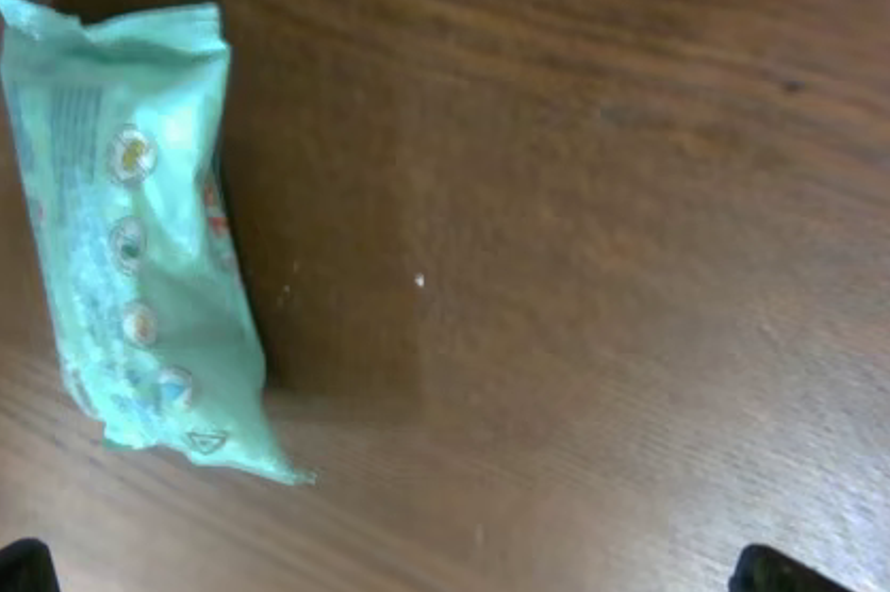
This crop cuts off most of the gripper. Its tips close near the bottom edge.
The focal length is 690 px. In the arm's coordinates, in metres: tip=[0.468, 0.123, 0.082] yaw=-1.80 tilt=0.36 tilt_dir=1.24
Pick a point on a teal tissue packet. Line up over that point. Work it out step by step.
Teal tissue packet: at (113, 84)
Spot straight below the gripper: (516, 337)
Offset right in the picture ≈ -0.091 m
Offset up in the picture ≈ 0.059 m
Picture right, in the arm's axes = (cos(yaw), sin(yaw)) = (cos(-1.80), sin(-1.80)) = (-0.227, -0.974)
Picture up, in the arm's axes = (-sin(yaw), cos(yaw)) = (0.974, -0.227)
Move = offset right × picture right + offset up × picture up = -0.091 × (-0.227, -0.974) + 0.059 × (0.974, -0.227) = (0.078, 0.075) m
New position = tip + move = (0.468, 0.123) + (0.078, 0.075) = (0.546, 0.198) m
Distance to move = √(0.078² + 0.075²) = 0.108 m
Lined up before moving (within 0.02 m)? 0.108 ≥ 0.02, so no
